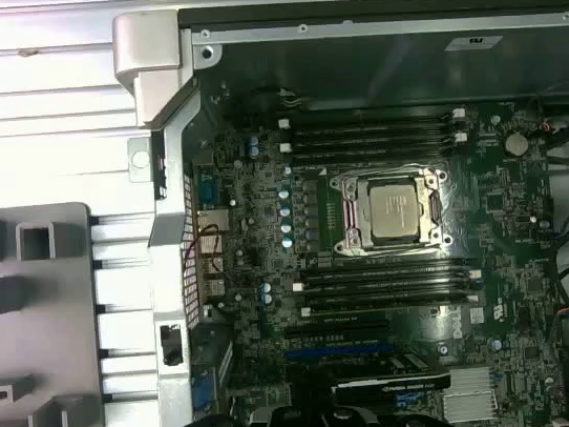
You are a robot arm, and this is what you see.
- What's the as-the-crow-flies distance from the circuit board @ (515,212) to the spot at pixel (125,68)?
(A) 206.7 centimetres
(B) 32.9 centimetres
(C) 112.0 centimetres
(D) 60.7 centimetres
- B
- Of the spot at pixel (268,17) and the spot at pixel (102,398), which is a longer way from the camera?
(A) the spot at pixel (102,398)
(B) the spot at pixel (268,17)
- A
- Is the spot at pixel (3,220) nearer to the point the photo was taken from than the spot at pixel (125,68)?
(A) No
(B) Yes
- A
